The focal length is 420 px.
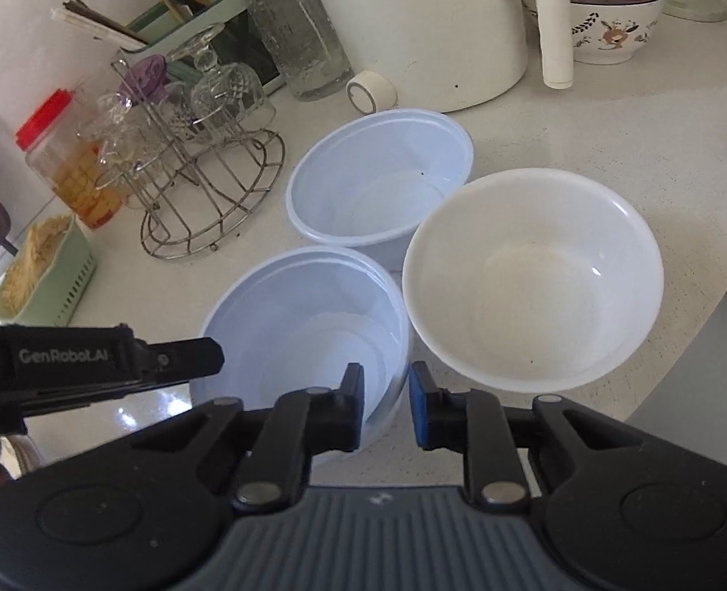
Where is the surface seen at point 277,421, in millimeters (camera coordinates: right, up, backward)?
(-18, -26, -82)

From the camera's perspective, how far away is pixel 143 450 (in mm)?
64

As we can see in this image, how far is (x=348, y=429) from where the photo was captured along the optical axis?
0.096m

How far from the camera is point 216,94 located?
320 millimetres

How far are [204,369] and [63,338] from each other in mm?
77

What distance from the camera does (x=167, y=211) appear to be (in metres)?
0.387

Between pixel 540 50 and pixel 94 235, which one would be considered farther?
pixel 94 235

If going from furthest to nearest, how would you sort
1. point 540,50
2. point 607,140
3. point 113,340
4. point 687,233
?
point 540,50
point 607,140
point 687,233
point 113,340

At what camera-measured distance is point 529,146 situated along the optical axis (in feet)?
0.891

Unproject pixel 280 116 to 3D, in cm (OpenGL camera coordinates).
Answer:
(-9.1, 19.1, -41.3)

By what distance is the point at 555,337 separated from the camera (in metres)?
0.192

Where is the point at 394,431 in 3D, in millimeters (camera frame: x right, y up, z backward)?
(15, -68, -200)

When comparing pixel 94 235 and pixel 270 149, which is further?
pixel 94 235

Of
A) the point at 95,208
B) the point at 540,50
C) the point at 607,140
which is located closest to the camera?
the point at 607,140

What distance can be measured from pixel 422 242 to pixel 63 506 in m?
0.179

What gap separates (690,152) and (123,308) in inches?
18.89

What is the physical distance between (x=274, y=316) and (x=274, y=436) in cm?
13.6

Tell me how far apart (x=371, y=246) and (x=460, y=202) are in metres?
0.051

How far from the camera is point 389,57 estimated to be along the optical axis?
0.282m

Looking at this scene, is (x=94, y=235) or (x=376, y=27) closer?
(x=376, y=27)

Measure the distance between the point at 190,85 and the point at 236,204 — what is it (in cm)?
12.9

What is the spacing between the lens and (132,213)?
425mm

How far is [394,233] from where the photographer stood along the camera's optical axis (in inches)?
8.33
